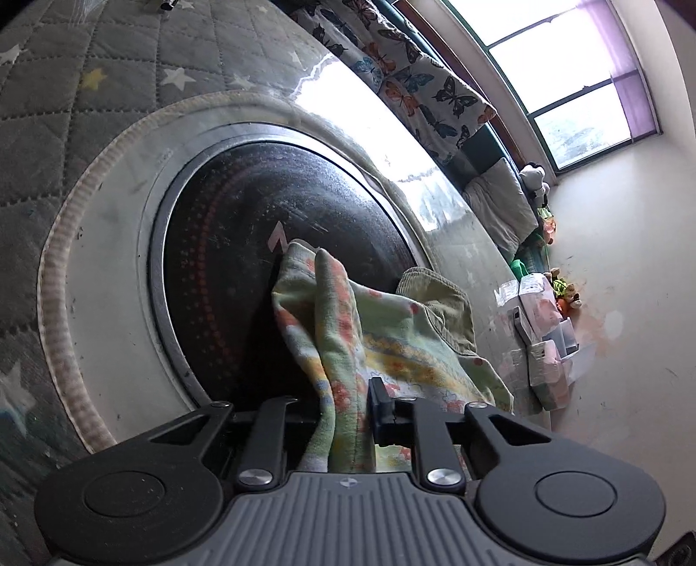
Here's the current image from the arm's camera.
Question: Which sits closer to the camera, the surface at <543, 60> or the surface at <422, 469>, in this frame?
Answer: The surface at <422, 469> is nearer.

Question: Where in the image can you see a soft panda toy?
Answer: <533, 176>

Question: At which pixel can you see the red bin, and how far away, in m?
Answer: There isn't a red bin in this view.

